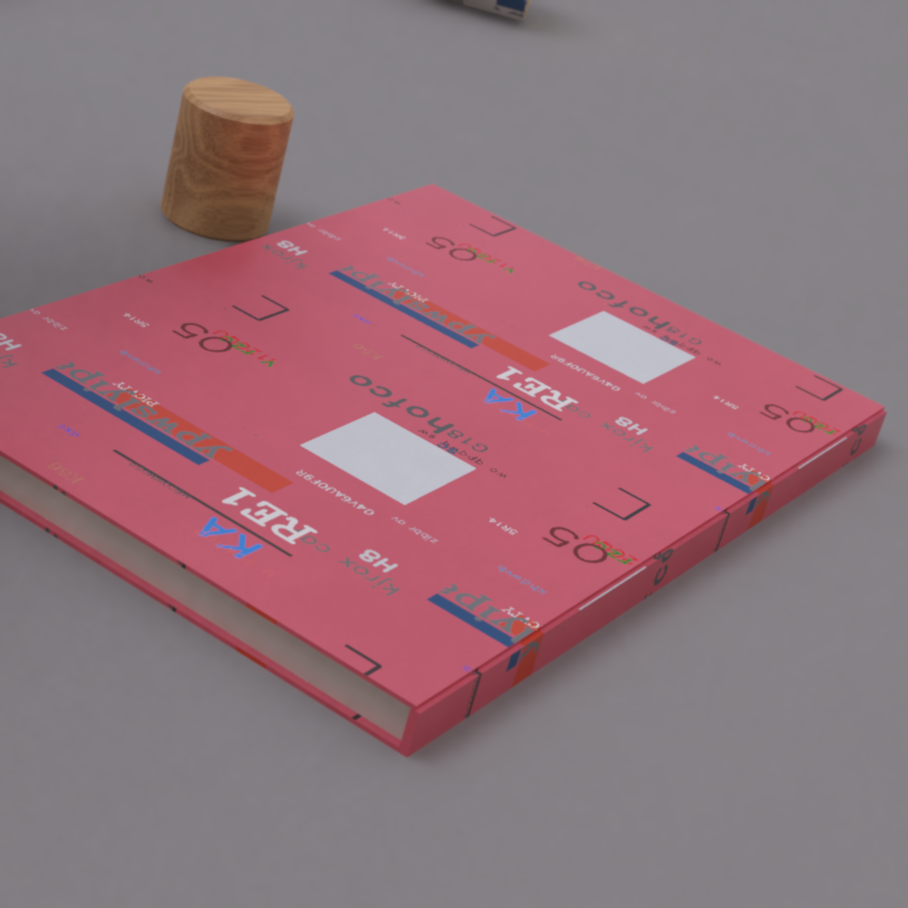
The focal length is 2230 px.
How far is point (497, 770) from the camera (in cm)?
38.9
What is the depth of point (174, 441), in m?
0.441
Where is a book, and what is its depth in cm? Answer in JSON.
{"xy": [403, 449], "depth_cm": 46.2}
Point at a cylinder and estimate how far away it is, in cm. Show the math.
Position in the image: (226, 159)
Edge pixels: (211, 239), (243, 79)
Span in the image = √((243 - 211)² + (239 - 79)²) = 163 px
Actual span ≈ 4.2 cm
Distance from the camera = focal length · actual span / span in the image = 2230 · 4.2 / 163 = 57.5 cm
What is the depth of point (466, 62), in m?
0.731
